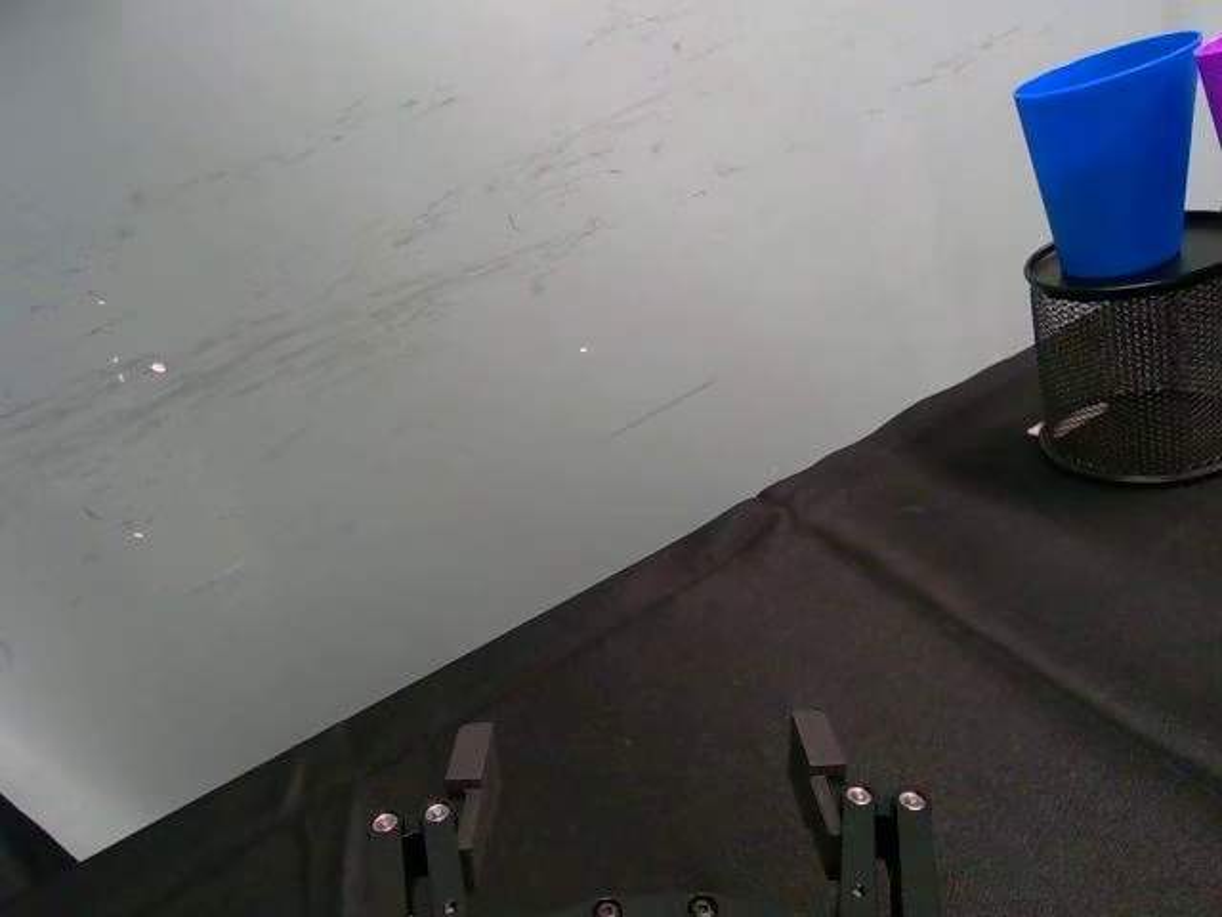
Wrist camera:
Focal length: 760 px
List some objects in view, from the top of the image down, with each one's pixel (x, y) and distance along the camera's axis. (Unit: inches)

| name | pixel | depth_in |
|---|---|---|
| blue plastic cup | [1108, 132] | 11.2 |
| black mesh basket | [1131, 369] | 12.5 |

